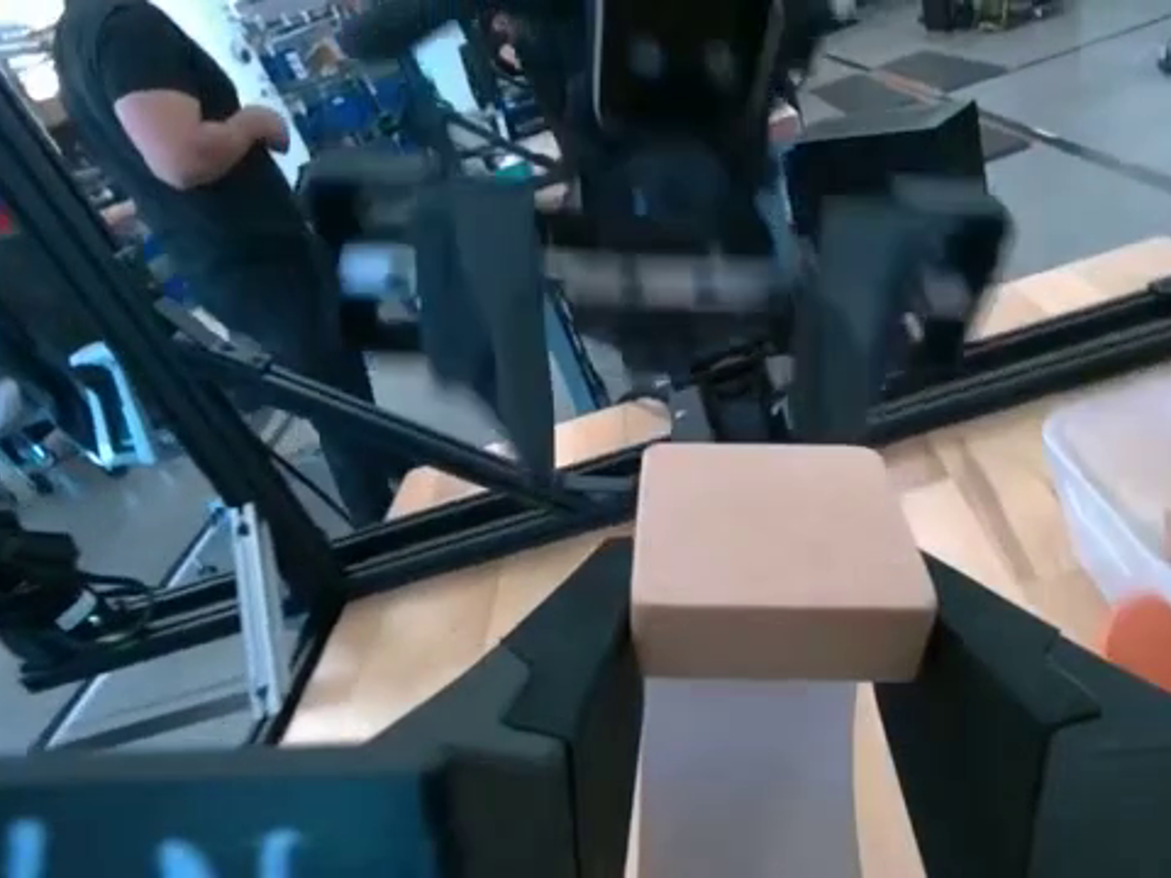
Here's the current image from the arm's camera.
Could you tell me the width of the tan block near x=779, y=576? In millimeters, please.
31 mm.
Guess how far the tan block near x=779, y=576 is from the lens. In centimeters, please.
8.3 cm.
